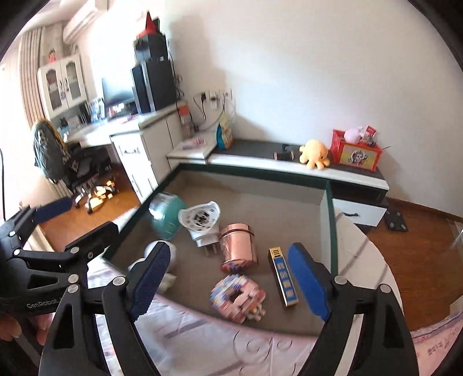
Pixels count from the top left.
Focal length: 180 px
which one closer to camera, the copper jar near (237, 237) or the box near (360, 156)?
copper jar
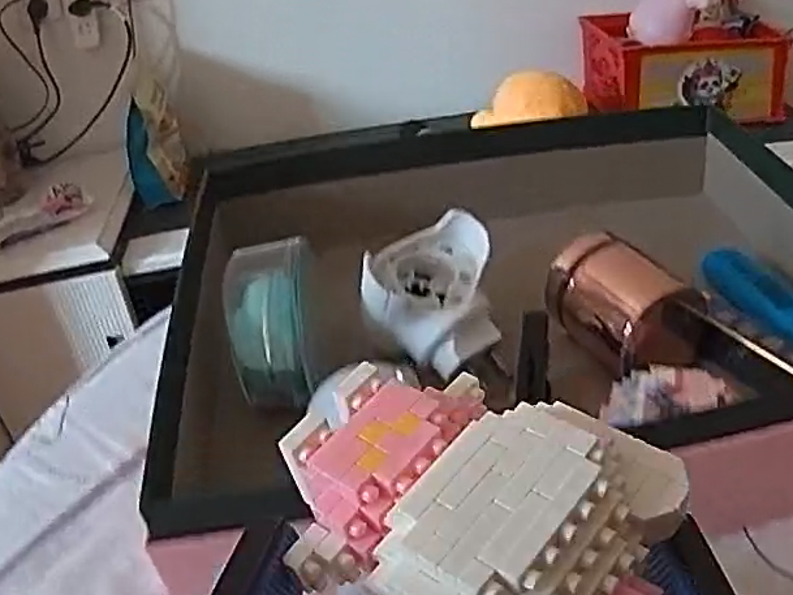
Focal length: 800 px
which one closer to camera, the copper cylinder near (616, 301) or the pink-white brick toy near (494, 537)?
pink-white brick toy
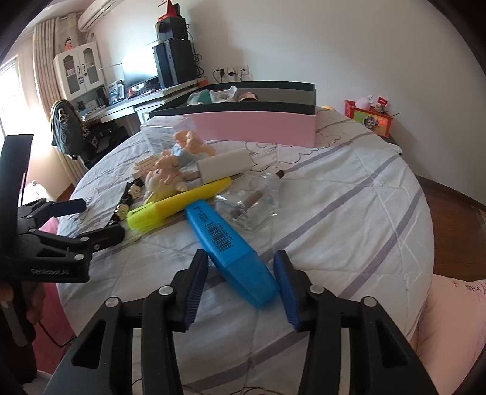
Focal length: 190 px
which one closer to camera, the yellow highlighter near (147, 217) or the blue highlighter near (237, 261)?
blue highlighter
